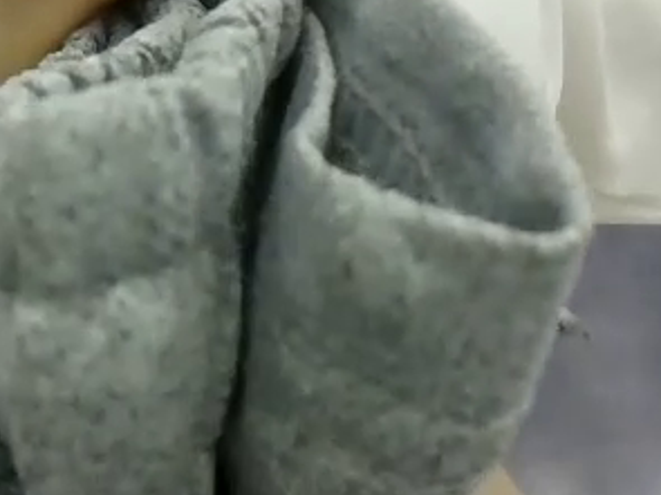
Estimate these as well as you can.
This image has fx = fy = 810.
Input: Depth-wise, which is further back, the spot at x=572, y=475 or the spot at x=503, y=482?
Output: the spot at x=572, y=475
Input: how much deeper in the frame is the spot at x=612, y=287 than the spot at x=653, y=406
(Unit: metres) No need to be exact.
Output: 0.5 metres
Input: Estimate the distance between the camera and the spot at x=653, y=278. (Unit: metres) No need to be exact.
Output: 2.7 metres
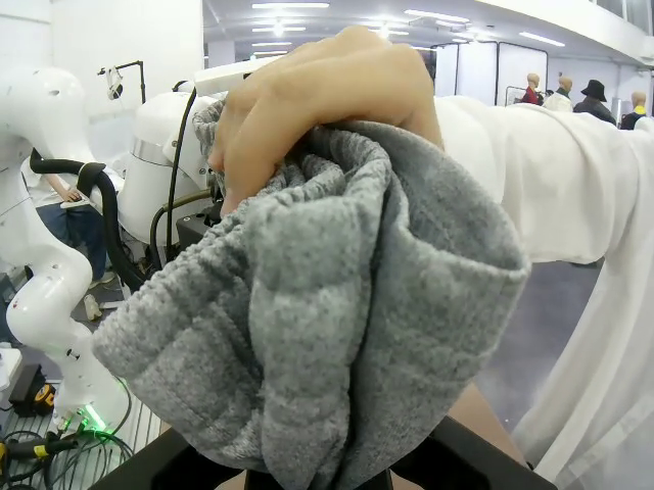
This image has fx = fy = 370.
Input: Depth-wise, which is further back, the spot at x=455, y=41 or the spot at x=72, y=206?
Output: the spot at x=455, y=41
Input: how much deeper in the frame is the spot at x=440, y=22 than the spot at x=124, y=145
(Unit: metres) No need to be exact.
Output: 2.8 metres
Input: Estimate the distance between the camera and the spot at x=633, y=358. (Unit: metres) No need to be exact.
Output: 0.3 metres
